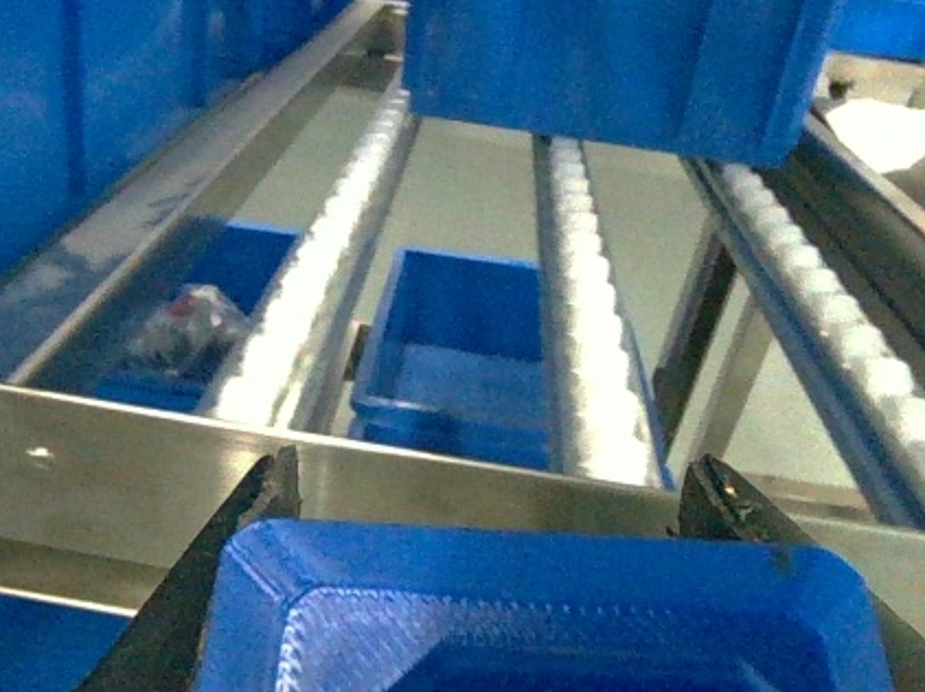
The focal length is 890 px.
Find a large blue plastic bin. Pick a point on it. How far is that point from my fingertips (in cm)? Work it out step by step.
Where the fingertips would meet: pixel (492, 500), depth ≈ 10.0 cm
Large blue plastic bin: pixel (553, 25), depth ≈ 69.2 cm
Ahead = object depth - fingertip depth = 69.2 - 10.0 = 59.2 cm
Right of the fingertips ≈ 9.9 cm
Down from the fingertips ≈ -23.8 cm
Straight-line distance = √(ahead² + right² + down²) = √(59.2² + 9.9² + (-23.8)²) = 64.6 cm
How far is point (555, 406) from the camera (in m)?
0.387
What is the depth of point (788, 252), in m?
0.573
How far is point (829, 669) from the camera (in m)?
0.064
